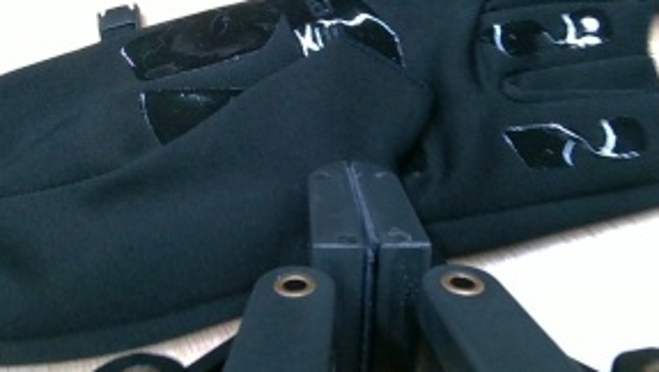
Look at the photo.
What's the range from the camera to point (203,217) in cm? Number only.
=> 10.0
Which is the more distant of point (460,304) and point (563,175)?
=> point (563,175)
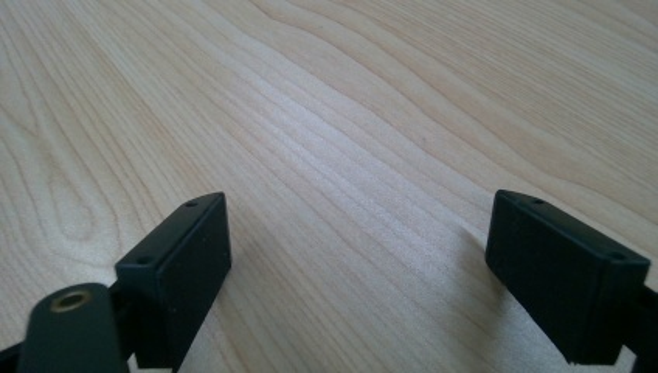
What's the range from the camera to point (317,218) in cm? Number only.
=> 10.9
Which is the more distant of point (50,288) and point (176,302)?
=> point (50,288)
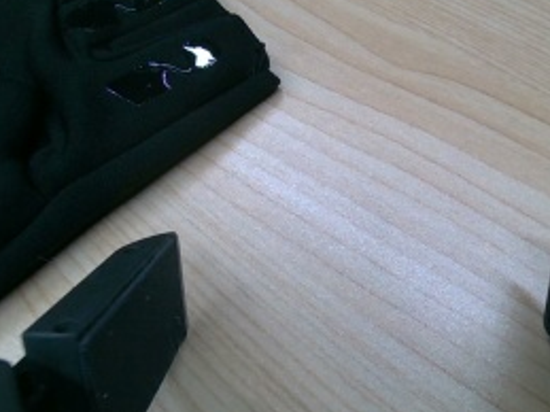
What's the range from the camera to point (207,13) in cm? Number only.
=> 15.0
